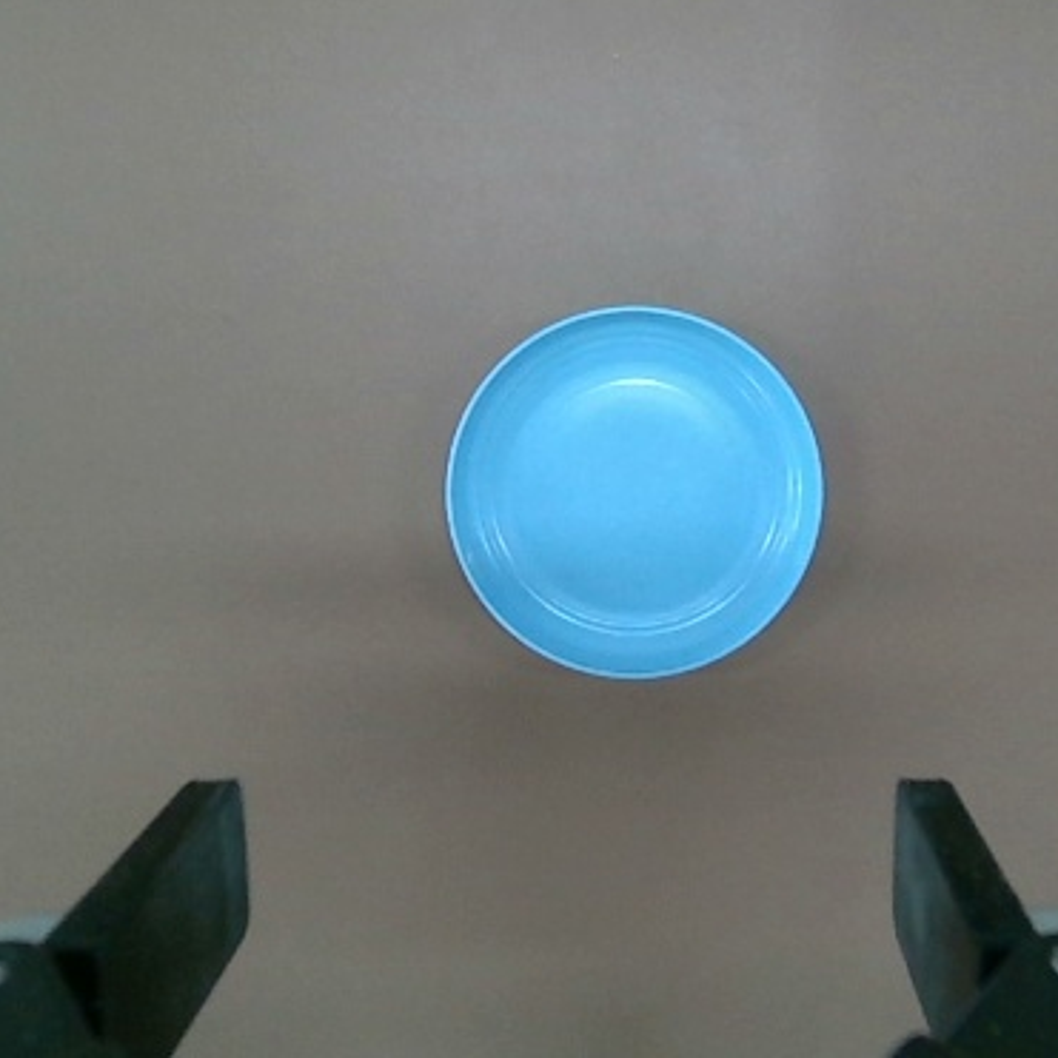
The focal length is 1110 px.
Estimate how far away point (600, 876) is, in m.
0.62
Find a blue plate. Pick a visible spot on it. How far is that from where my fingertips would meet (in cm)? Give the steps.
Where the fingertips would meet: pixel (572, 804), depth ≈ 16.4 cm
Blue plate: pixel (637, 471), depth ≈ 59.7 cm
Forward = object depth - fingertip depth = 59.7 - 16.4 = 43.3 cm
Right of the fingertips ≈ 0.8 cm
Down from the fingertips ≈ -1.6 cm
Total distance = sqrt(forward^2 + right^2 + down^2) = sqrt(43.3^2 + 0.8^2 + (-1.6)^2) = 43.3 cm
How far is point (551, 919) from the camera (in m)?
0.62
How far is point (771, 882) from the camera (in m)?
0.62
